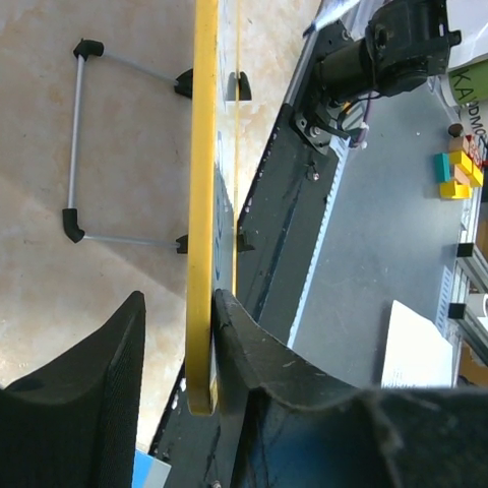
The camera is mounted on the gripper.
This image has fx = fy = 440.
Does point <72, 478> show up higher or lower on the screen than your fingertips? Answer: Lower.
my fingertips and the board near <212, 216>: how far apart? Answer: 1.6in.
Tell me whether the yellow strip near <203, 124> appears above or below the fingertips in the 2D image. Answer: Above.
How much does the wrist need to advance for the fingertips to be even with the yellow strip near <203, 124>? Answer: 0.8in.
